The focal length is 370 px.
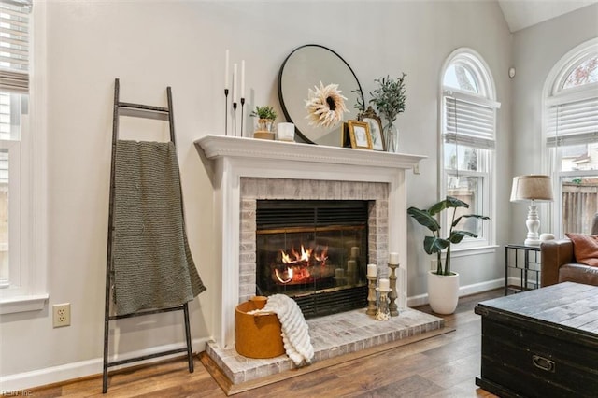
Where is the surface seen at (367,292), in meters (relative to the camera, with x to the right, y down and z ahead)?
(0.59, 0.80, 3.20)

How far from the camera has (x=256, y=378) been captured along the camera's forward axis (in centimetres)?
209

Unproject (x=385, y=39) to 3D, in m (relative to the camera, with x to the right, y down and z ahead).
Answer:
(0.78, -1.43, 3.37)

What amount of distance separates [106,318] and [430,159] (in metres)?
3.02

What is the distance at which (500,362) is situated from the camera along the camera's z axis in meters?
1.96

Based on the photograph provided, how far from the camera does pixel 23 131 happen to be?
79.5 inches

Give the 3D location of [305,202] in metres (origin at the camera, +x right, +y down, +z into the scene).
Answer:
(0.05, 0.02, 2.85)

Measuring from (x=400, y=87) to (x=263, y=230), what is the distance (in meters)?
1.71

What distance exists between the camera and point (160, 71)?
235 cm

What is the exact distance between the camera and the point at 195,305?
2.47 metres

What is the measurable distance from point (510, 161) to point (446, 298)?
2.16 m

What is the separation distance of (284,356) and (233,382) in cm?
35

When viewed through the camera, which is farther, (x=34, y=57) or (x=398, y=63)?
(x=398, y=63)

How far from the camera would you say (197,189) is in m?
2.46

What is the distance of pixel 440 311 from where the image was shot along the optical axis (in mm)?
3281

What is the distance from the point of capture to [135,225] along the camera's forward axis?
7.00 ft

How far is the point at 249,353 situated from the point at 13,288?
132 cm

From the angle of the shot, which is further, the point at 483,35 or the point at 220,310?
the point at 483,35

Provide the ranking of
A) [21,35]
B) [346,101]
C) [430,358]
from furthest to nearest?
[346,101] → [430,358] → [21,35]

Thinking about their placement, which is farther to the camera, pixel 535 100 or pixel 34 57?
pixel 535 100

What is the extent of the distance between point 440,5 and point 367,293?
292cm

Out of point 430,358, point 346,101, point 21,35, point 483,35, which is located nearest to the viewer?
point 21,35

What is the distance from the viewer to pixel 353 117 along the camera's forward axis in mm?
3162
